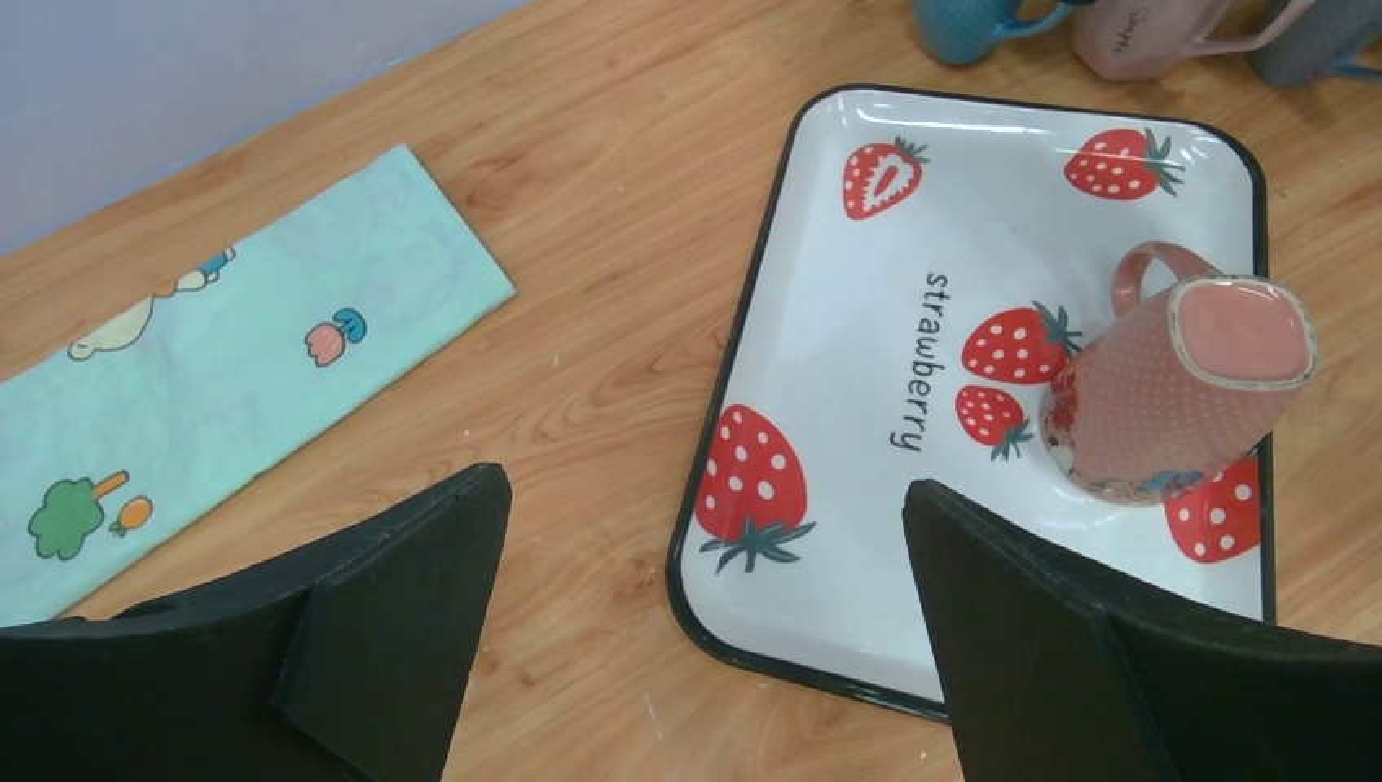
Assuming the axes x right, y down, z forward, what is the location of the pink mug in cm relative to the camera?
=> [18.1, -0.2, 26.5]
